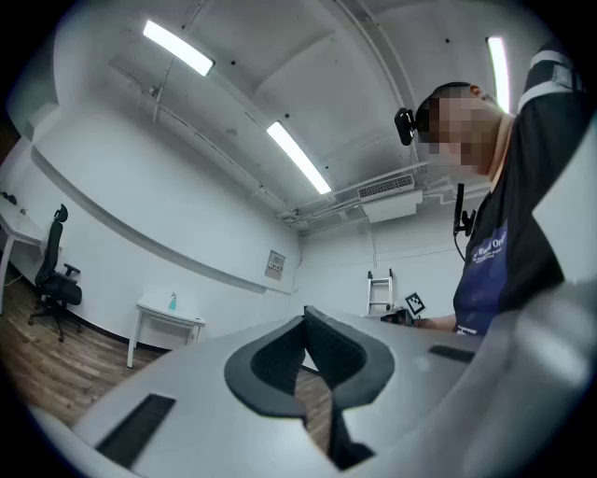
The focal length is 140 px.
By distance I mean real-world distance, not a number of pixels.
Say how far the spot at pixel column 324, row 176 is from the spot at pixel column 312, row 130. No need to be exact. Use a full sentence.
Measured in 3D, the distance from the spot at pixel column 324, row 176 to the spot at pixel column 312, row 130 is 0.8 m.
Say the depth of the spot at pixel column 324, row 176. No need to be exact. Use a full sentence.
The camera is separated from the spot at pixel column 324, row 176 by 1.9 m.
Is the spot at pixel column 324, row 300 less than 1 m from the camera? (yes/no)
no
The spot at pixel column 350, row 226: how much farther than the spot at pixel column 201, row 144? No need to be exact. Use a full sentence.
Compared with the spot at pixel column 201, row 144, the spot at pixel column 350, row 226 is farther from the lens by 1.3 m.
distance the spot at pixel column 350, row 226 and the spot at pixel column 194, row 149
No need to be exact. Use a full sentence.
The segment joining the spot at pixel column 350, row 226 and the spot at pixel column 194, row 149 has a length of 3.5 m.
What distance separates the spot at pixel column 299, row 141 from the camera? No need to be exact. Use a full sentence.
The distance between the lens and the spot at pixel column 299, row 141 is 2.0 m.
